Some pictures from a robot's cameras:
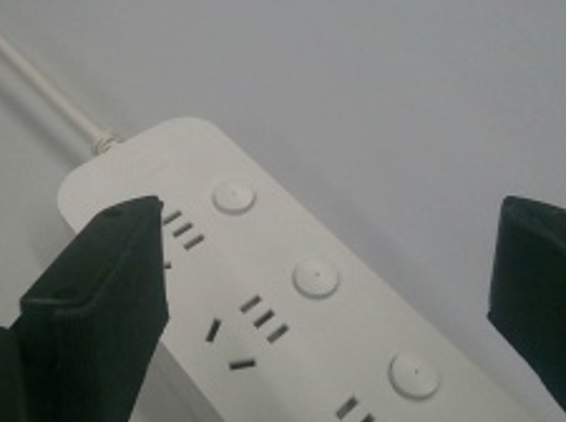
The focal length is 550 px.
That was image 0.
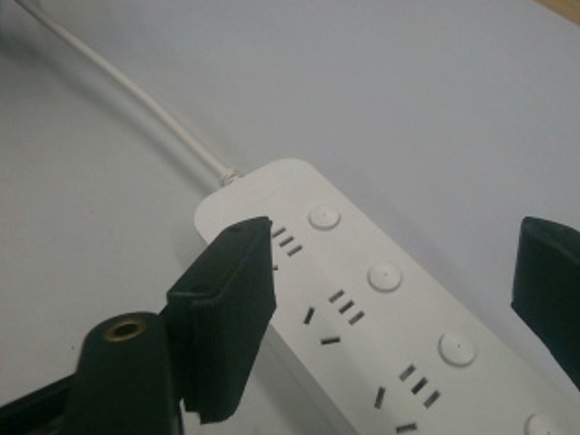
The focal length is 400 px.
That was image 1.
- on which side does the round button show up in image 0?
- right
